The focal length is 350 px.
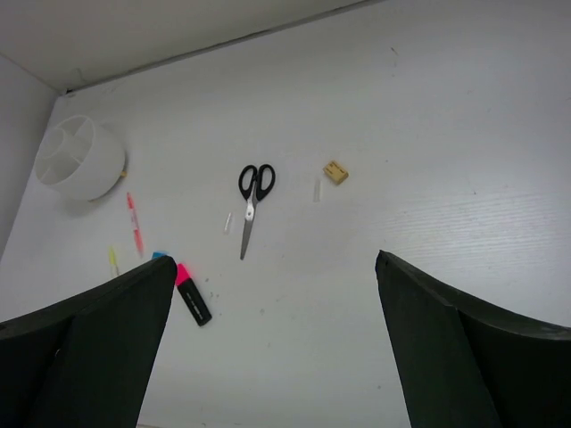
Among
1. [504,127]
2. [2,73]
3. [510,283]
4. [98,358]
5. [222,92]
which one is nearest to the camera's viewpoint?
[98,358]

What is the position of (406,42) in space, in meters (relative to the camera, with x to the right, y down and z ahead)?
(0.195, -0.285, 0.572)

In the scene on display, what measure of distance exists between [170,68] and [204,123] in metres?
0.208

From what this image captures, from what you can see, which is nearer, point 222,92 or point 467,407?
point 467,407

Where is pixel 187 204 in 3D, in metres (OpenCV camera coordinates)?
(-0.173, -0.020, 0.614)

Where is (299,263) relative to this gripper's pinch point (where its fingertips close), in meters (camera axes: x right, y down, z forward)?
(0.022, 0.048, 0.353)

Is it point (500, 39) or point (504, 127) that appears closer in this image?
point (504, 127)

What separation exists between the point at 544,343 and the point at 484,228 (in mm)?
430

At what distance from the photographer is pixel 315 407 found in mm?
427

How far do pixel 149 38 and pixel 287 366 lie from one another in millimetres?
719

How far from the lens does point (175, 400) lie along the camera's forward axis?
0.495 metres

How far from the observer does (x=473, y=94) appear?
0.499 m

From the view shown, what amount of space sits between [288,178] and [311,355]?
0.263 meters

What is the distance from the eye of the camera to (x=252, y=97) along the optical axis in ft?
2.131

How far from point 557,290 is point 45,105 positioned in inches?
44.38

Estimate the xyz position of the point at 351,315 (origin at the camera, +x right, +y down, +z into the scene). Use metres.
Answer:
(0.083, 0.127, 0.451)

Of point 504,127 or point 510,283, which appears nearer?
point 510,283

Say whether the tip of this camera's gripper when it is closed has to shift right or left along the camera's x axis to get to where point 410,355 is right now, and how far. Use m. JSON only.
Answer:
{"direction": "right", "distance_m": 0.044}

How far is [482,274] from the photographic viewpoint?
0.415 metres

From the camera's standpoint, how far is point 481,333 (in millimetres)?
69

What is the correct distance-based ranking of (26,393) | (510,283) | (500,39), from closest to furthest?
(26,393)
(510,283)
(500,39)

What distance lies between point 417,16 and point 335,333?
52.6cm

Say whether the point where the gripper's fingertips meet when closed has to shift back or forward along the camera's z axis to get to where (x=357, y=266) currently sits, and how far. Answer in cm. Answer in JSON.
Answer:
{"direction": "forward", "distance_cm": 32.2}

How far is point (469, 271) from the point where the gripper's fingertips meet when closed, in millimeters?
356

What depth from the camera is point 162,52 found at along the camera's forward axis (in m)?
0.794

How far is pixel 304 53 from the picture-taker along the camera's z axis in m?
0.643

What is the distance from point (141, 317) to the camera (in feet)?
0.378
